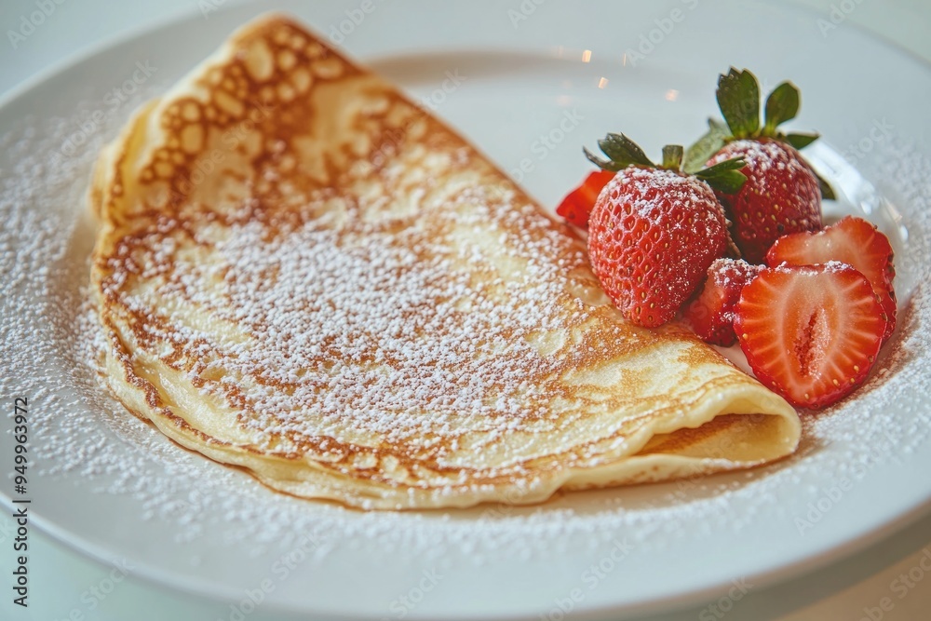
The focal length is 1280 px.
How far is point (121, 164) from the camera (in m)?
0.346
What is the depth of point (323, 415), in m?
0.289
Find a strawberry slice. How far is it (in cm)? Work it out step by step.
Position in the image: (810, 331)
Edge pixels: (737, 307), (877, 352)
Apparent size = sqrt((877 - 737)^2 + (352 - 307)^2) = 147 px
Real size ≈ 3.2 cm
Depth = focal length * real size / apparent size = 1280 * 3.2 / 147 = 27.9 cm
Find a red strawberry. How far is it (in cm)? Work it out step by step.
Position in the image: (765, 167)
Edge pixels: (735, 70), (780, 236)
Apparent size = sqrt((780 - 735)^2 + (236 - 70)^2) = 172 px
Real size ≈ 4.2 cm
Depth = focal length * real size / apparent size = 1280 * 4.2 / 172 = 31.3 cm
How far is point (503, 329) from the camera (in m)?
0.304
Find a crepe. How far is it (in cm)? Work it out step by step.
Position in the image: (380, 305)
Edge pixels: (95, 171), (782, 456)
Apparent size = sqrt((782 - 95)^2 + (456 - 171)^2) = 744 px
Real size ≈ 18.1 cm
Depth = focal length * real size / apparent size = 1280 * 18.1 / 744 = 31.1 cm
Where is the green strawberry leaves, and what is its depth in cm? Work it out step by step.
Position in the image: (671, 162)
Edge pixels: (584, 147), (746, 177)
Apparent size = sqrt((746 - 584)^2 + (177 - 147)^2) = 165 px
Real size ≈ 3.9 cm
Depth = focal length * real size / apparent size = 1280 * 3.9 / 165 = 30.3 cm
